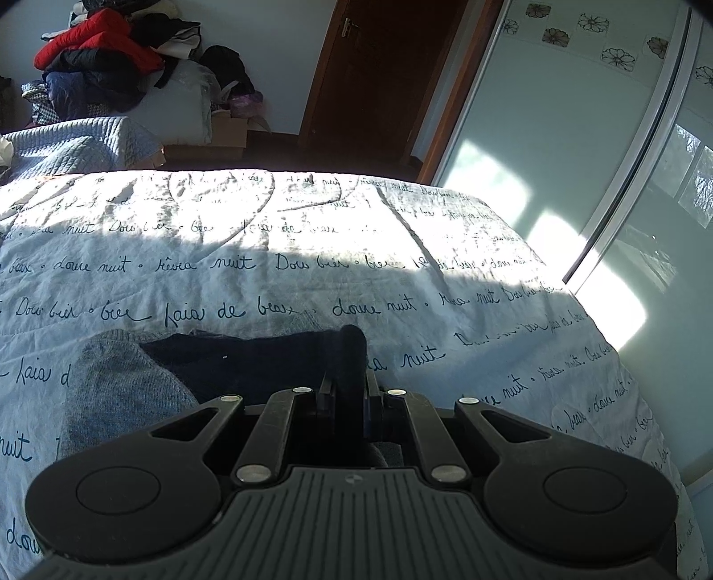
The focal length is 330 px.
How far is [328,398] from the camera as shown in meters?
0.109

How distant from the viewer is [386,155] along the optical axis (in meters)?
2.398

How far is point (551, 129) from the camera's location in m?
0.795

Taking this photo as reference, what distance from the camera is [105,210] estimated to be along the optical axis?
1.025 feet

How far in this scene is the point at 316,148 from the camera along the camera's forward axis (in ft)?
7.126

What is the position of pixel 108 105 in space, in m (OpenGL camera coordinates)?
(-1.071, 0.845, -0.973)

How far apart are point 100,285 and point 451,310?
1.163 feet

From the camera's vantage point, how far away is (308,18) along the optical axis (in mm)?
1518

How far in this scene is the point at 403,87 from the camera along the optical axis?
80.58 inches

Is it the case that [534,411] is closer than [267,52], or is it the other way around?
[534,411]

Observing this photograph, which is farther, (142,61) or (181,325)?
(142,61)

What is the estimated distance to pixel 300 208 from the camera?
42.0 centimetres

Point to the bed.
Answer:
[401,250]

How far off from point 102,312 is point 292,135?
2.217m

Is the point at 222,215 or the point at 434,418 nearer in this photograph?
the point at 434,418

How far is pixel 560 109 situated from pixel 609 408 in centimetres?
89.7

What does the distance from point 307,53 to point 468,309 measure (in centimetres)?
212.3

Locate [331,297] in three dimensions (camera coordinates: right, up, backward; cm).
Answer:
(-2.0, 0.1, -31.6)
